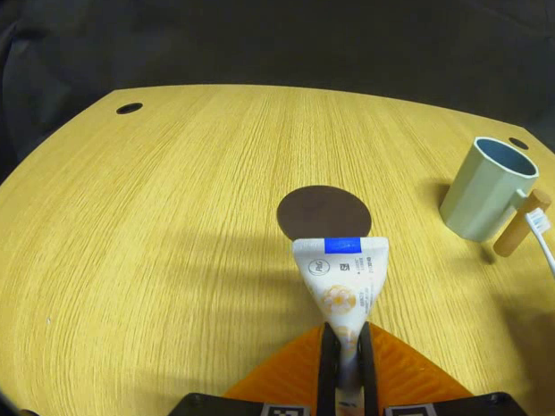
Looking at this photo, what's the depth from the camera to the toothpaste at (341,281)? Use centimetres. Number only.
12.0
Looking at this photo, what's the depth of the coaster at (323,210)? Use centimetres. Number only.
27.4
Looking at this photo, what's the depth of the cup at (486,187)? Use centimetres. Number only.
20.2
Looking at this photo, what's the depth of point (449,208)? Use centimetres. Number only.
25.4
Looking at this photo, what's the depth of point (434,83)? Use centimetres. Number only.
48.8
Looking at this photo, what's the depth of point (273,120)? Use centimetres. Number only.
41.6
